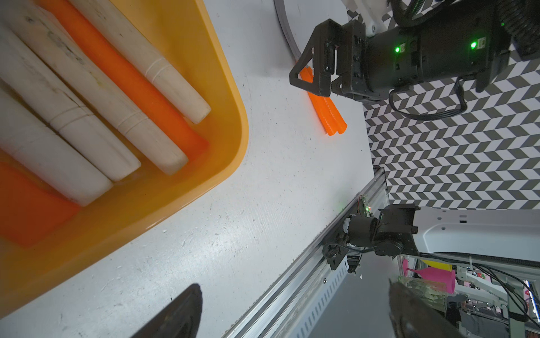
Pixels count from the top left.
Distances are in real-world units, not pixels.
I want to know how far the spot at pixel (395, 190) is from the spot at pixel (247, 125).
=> 62.6 centimetres
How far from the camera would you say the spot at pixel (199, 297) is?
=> 9.7 centimetres
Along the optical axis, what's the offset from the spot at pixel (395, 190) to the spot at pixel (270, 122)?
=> -33.3 centimetres
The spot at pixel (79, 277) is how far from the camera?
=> 14.6 centimetres
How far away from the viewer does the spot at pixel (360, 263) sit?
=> 49.2 centimetres
